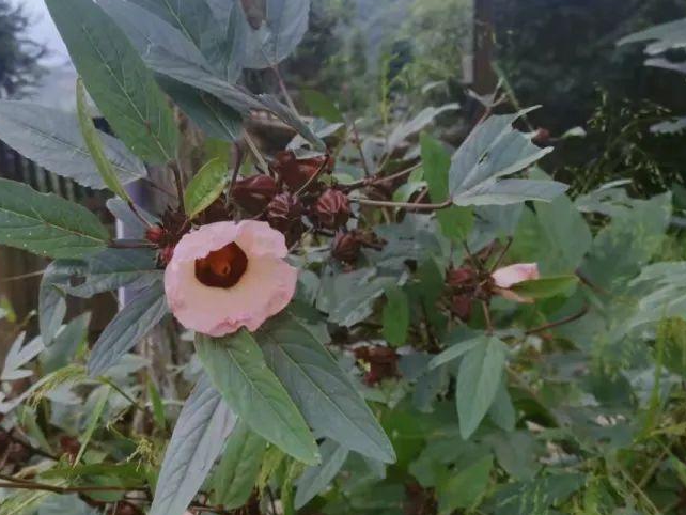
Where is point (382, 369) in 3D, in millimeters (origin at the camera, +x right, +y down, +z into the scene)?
(19, 54, 362)

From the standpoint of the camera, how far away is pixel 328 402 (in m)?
0.21

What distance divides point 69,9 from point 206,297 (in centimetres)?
9

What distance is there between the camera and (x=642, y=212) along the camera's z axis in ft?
1.51

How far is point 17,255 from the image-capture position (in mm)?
1220

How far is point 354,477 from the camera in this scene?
403 millimetres

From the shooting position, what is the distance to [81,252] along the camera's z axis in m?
0.22

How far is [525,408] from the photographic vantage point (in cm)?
42

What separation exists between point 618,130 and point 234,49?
0.73m

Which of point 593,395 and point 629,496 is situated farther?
point 593,395

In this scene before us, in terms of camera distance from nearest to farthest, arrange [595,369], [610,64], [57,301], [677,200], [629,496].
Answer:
[57,301] < [629,496] < [595,369] < [677,200] < [610,64]

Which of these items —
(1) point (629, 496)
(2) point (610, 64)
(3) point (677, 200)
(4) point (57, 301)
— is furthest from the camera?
(2) point (610, 64)

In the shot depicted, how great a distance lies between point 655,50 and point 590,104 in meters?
0.53

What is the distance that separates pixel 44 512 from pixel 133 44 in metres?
0.28

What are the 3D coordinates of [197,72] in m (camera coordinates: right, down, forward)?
(-0.04, -0.06, 0.23)

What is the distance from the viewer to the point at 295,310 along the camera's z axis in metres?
0.28

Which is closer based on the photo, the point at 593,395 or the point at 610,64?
the point at 593,395

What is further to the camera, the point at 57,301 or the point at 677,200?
the point at 677,200

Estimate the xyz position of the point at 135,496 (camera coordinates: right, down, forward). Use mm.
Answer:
(-102, 117, 366)

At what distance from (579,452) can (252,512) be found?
0.55ft

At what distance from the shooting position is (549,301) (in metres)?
0.42

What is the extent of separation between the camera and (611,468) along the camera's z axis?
0.36 metres

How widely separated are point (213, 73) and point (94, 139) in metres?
0.05
